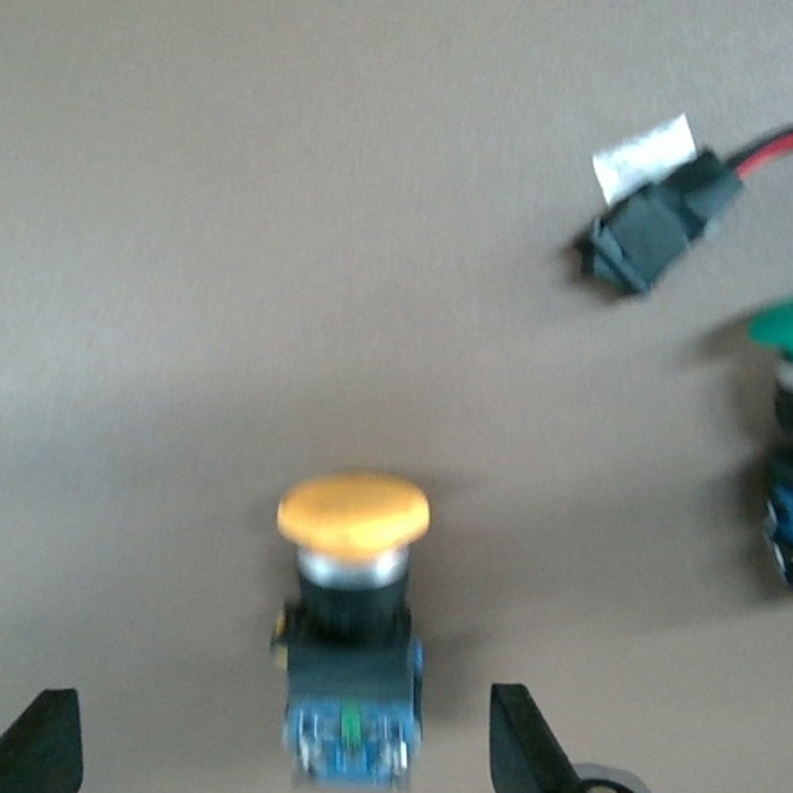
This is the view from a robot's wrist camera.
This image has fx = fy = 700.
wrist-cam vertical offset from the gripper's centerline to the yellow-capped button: 41 millimeters up
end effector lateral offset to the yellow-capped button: 15 millimeters right
